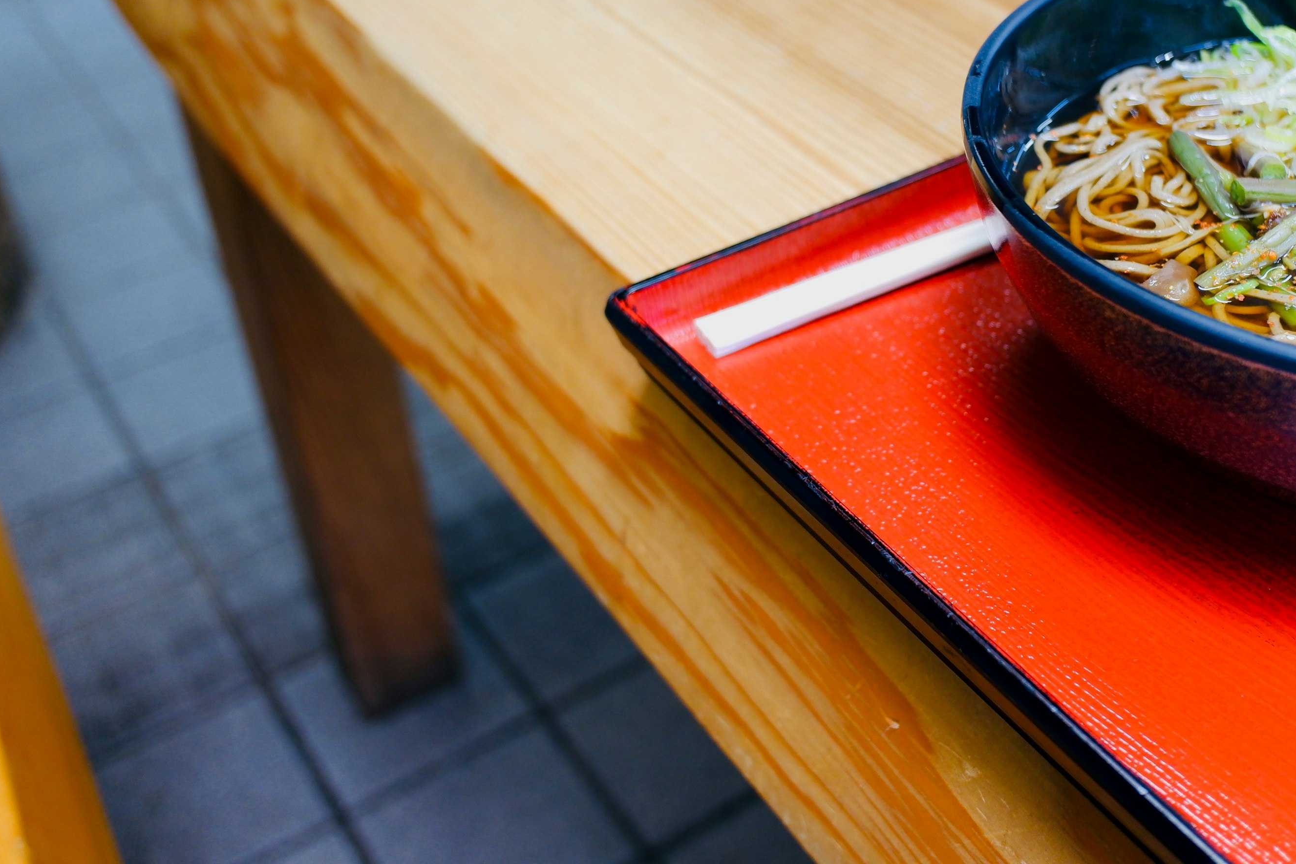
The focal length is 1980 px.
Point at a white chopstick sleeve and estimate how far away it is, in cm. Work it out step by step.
Pixel: (840, 289)
Endpoints: (702, 341), (987, 232)
Size in pixels = sqrt((987 - 702)**2 + (341 - 232)**2) = 305 px
Actual size ~ 8.5 cm
Depth = focal length * actual size / size in pixels = 1980 * 8.5 / 305 = 55.2 cm
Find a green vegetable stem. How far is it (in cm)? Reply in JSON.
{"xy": [1276, 240], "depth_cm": 49.7}
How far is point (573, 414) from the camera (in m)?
0.600
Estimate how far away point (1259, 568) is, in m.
0.464
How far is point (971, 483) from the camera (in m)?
0.488
